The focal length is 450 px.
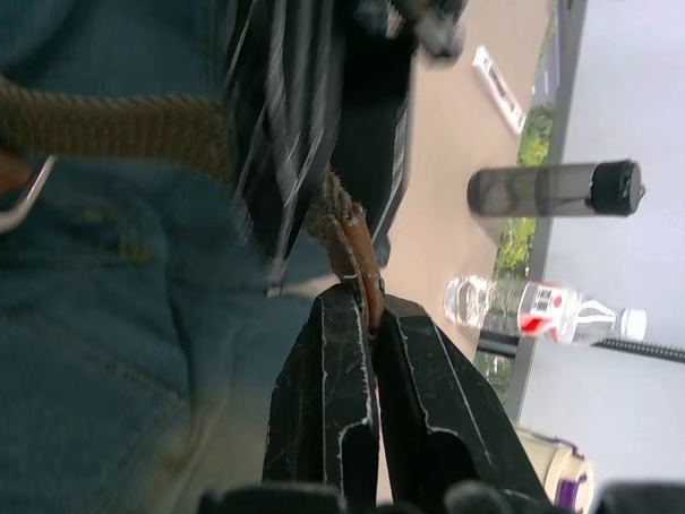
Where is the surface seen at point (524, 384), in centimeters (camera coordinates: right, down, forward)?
(25.8, 18.0, 63.1)

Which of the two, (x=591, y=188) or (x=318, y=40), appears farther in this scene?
(x=591, y=188)

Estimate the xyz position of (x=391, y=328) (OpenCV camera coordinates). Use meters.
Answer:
(0.008, 0.012, 0.077)

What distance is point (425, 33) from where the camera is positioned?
10.6cm

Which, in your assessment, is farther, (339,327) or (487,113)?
(487,113)

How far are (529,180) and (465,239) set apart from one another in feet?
0.409

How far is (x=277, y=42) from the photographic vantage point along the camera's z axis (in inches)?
3.17

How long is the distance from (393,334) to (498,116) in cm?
64.9

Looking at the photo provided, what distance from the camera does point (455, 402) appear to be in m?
0.064

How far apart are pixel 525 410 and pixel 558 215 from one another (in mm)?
283

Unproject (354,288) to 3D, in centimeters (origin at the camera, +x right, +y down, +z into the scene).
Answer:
(0.2, 0.6, 8.8)

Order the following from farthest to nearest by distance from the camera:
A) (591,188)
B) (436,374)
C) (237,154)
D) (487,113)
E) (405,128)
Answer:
1. (487,113)
2. (591,188)
3. (405,128)
4. (237,154)
5. (436,374)

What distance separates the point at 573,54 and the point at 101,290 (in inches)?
32.26

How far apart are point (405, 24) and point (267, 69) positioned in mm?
43

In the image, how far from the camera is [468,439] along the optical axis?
2.31 inches

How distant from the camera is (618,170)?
45.0 centimetres

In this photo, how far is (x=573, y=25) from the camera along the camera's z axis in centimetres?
77.3

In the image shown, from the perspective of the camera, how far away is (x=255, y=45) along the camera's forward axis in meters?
0.081

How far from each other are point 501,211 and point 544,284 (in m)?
0.121

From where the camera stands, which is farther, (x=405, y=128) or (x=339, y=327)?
(x=405, y=128)

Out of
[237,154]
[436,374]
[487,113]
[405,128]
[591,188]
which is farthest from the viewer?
[487,113]

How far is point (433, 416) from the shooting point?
0.200 ft

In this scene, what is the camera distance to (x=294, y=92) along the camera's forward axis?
8.4 centimetres
